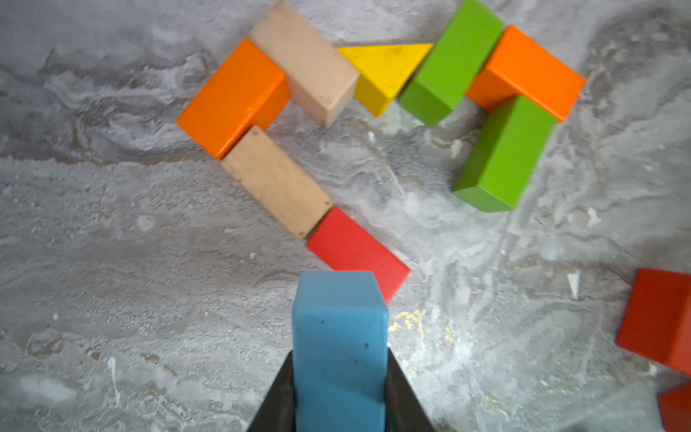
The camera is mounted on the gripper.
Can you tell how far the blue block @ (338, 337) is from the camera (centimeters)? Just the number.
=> 7.1
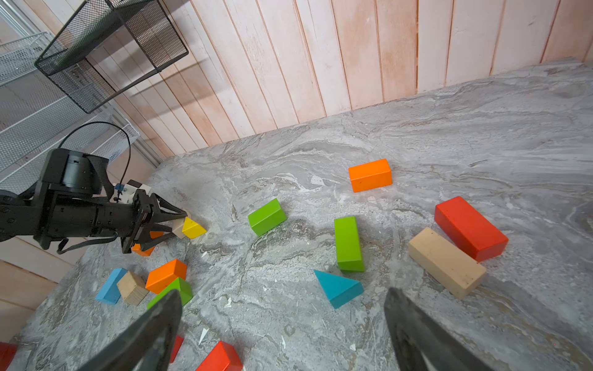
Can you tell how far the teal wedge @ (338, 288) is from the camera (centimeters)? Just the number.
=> 23.4
